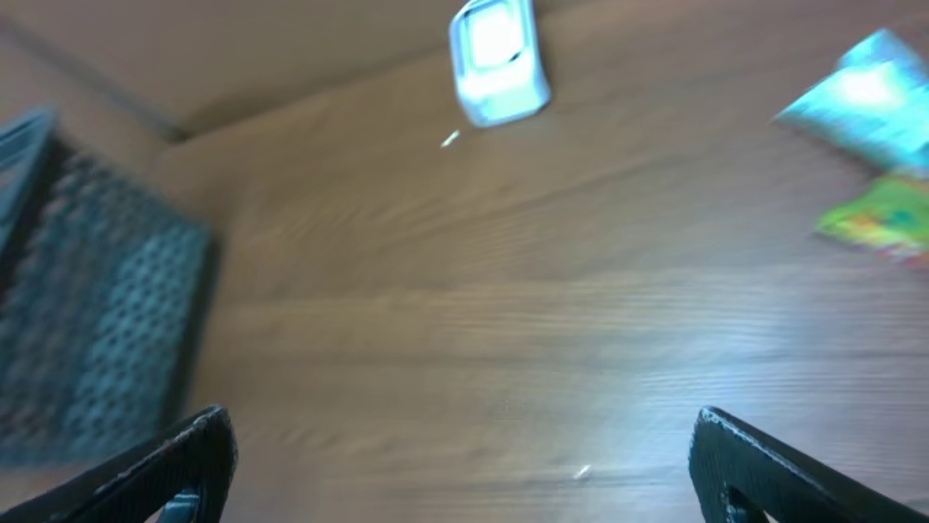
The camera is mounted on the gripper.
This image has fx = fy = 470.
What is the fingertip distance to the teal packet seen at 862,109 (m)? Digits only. 0.434
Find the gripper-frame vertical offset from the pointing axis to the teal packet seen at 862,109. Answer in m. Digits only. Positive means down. -0.027
